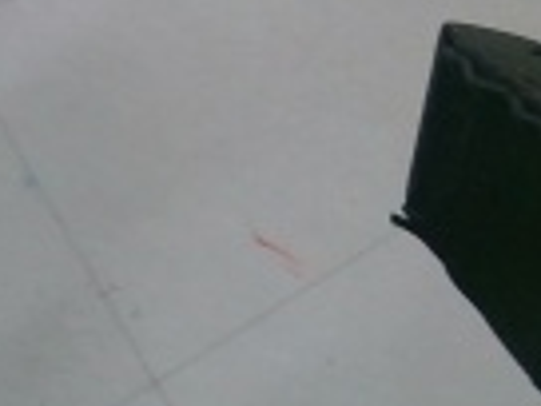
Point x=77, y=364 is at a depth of 7 inches.
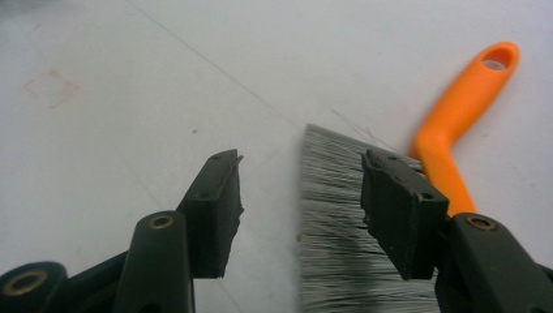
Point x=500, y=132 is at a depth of 7 inches.
